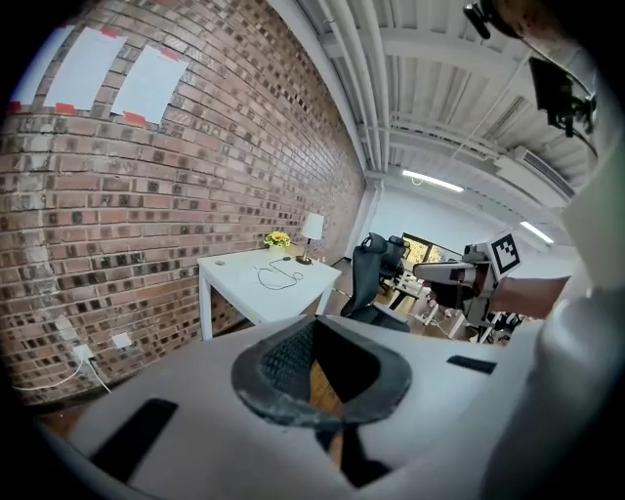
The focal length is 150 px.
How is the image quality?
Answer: Fisheye distortion with dark corners
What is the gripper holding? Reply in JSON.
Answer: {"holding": null}
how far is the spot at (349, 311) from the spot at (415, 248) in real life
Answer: 3.64 m
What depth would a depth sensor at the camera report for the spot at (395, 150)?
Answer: 2.68 m
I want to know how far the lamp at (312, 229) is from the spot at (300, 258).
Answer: 0.25 m
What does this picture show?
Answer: A fisheye view of a room with a brick wall, a white table, office chairs and robotic equipment, seen past a gripper in the foreground.
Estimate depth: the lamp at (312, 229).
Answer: 1.04 m
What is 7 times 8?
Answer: 56
